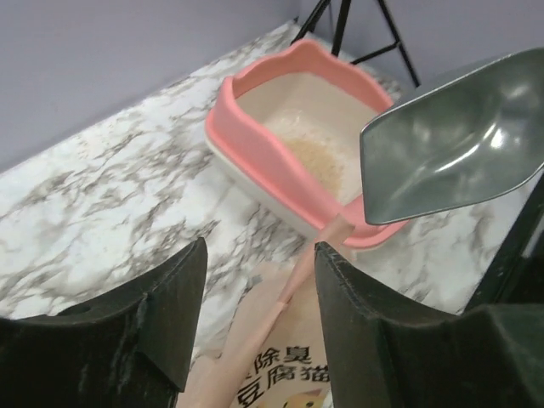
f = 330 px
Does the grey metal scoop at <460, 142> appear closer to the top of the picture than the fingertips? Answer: yes
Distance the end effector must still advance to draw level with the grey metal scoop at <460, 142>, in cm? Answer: 7.0 cm
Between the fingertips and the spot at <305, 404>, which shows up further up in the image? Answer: the fingertips
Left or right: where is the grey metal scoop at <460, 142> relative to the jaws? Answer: right
